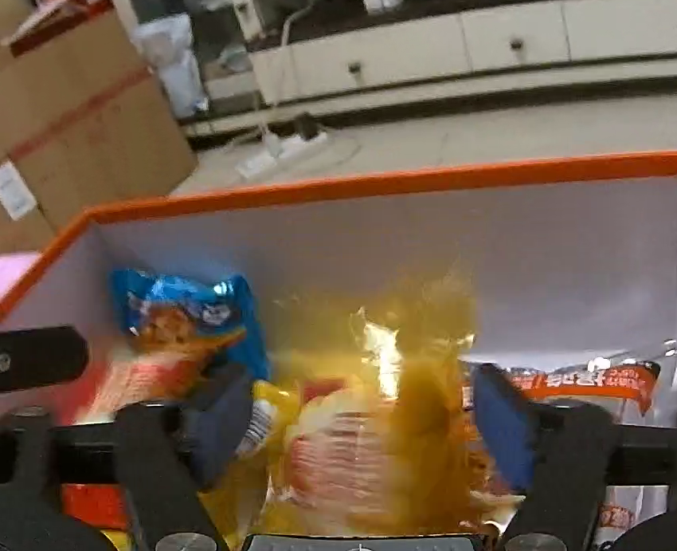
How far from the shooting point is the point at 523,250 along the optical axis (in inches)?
8.70

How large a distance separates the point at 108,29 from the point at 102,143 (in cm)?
32.3

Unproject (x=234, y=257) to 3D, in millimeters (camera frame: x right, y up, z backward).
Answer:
(-48, 8, -270)

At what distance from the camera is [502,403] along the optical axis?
3.97 inches

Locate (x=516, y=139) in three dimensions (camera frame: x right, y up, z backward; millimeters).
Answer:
(395, 299, -1254)

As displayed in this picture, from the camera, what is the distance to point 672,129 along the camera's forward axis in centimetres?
109.6

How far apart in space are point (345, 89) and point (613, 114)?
0.673m

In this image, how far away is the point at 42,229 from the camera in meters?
1.344

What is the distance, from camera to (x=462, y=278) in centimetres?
23.7

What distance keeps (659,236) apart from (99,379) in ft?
0.874

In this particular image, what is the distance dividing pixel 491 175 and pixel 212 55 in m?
1.666

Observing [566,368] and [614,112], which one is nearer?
[566,368]

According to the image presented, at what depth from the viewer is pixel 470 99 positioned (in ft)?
4.734

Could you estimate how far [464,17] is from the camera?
4.121ft

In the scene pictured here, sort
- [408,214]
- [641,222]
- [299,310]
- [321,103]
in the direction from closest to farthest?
[641,222]
[408,214]
[299,310]
[321,103]

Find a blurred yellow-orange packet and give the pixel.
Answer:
(396, 414)

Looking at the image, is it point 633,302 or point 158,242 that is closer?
point 633,302

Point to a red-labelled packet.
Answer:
[579, 378]

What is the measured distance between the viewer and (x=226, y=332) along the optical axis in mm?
273
